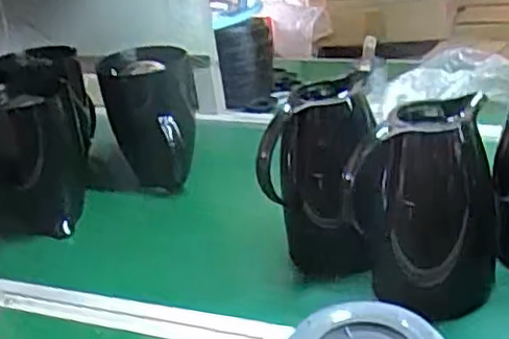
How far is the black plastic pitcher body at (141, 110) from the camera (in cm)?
97.6
